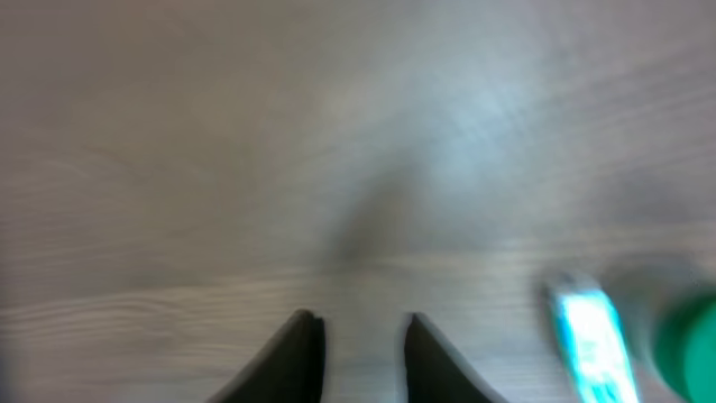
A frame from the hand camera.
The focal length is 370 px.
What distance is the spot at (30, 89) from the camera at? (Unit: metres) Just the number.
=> 0.308
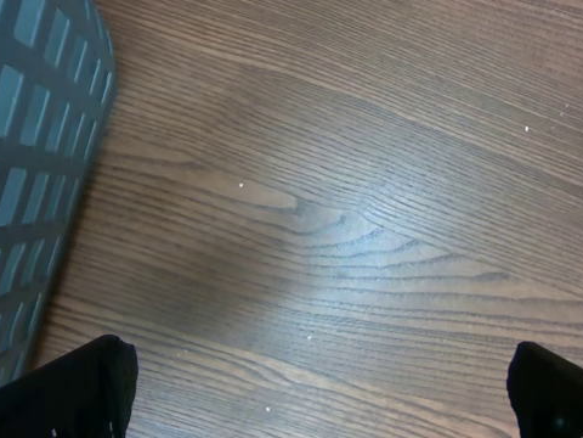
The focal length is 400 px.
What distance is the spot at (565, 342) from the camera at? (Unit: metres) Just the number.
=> 0.320
